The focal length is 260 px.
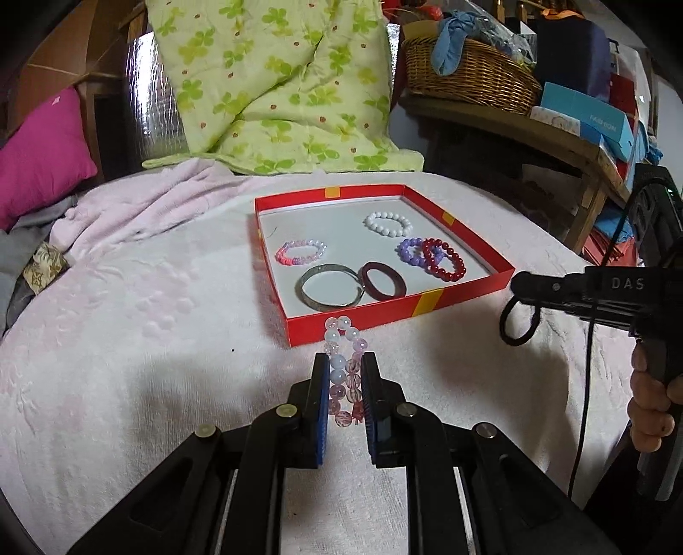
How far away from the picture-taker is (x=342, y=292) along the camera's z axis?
0.248 m

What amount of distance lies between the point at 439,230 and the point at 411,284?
6.01 inches

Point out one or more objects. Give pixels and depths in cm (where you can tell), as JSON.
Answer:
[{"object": "pink-and-white bead bracelet", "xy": [344, 367]}, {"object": "red tray", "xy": [384, 314], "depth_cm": 21.5}]

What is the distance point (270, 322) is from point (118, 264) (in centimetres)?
28.9

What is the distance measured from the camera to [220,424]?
15.0 centimetres

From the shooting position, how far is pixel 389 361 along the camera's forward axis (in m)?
0.198

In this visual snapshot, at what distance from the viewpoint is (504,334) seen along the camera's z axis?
0.166m

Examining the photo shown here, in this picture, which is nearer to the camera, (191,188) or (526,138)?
(191,188)

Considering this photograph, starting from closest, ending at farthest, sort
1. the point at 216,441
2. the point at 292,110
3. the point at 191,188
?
1. the point at 216,441
2. the point at 191,188
3. the point at 292,110

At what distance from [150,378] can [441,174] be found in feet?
4.195

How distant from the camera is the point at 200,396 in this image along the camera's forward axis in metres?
0.165

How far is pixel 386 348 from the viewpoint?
0.208 meters

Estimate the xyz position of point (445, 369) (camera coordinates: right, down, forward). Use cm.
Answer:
(8.4, 6.1, 19.3)

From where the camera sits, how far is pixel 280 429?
0.227 feet

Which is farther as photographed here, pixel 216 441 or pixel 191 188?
pixel 191 188

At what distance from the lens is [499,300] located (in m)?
0.260

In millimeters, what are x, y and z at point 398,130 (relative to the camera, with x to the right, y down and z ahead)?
(245, -692, 942)

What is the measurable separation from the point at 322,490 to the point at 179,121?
3.306ft
